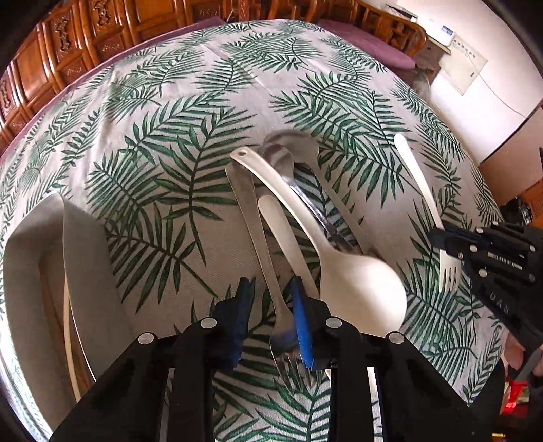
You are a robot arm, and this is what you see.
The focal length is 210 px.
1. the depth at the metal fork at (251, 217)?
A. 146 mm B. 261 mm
A
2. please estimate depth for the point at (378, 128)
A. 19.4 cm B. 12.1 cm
A
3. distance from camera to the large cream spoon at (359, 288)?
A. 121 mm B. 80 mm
A
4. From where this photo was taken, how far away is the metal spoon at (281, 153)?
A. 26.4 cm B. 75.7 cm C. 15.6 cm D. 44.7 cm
C
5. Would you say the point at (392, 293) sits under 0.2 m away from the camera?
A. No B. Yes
B
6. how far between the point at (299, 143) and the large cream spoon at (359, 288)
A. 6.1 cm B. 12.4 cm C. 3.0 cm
B
